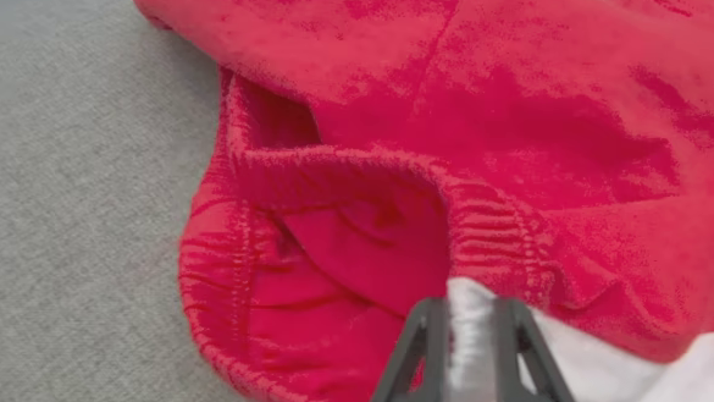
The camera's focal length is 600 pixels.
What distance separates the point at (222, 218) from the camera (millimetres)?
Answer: Its depth is about 153 millimetres.
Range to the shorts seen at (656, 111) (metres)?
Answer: Around 0.143 metres.
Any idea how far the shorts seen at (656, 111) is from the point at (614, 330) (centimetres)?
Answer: Close to 6.2 centimetres.
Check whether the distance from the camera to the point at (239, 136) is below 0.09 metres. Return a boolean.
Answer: False
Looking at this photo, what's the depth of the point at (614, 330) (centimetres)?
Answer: Approximately 11.2 centimetres.
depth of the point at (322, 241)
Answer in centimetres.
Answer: Its depth is about 14.8 centimetres.
